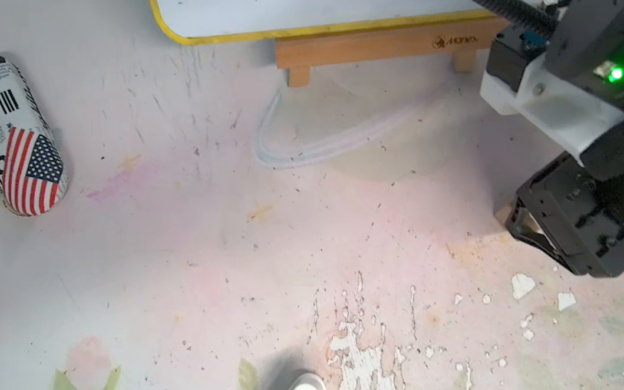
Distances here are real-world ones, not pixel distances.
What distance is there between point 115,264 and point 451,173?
0.310 metres

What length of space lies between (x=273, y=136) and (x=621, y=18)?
0.275 meters

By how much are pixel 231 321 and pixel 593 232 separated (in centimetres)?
26.0

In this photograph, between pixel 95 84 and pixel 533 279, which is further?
pixel 95 84

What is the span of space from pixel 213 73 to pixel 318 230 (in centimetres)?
18.2

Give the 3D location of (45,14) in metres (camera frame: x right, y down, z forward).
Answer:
(-0.287, -0.179, 0.433)

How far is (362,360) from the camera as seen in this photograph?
12.39 inches

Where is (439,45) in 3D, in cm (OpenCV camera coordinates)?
(10.4, -11.3, 34.1)

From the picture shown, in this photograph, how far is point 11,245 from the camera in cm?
35.7

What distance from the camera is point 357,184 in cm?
35.9

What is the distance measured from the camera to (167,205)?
14.18 inches

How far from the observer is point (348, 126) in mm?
376

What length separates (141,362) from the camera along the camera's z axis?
0.320 m

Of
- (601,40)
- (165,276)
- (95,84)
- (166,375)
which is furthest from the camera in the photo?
(95,84)

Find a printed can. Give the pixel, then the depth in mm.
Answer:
(13,142), 349 mm

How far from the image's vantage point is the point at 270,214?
354 mm

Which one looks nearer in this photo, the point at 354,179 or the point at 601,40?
the point at 601,40

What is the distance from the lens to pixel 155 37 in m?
0.414
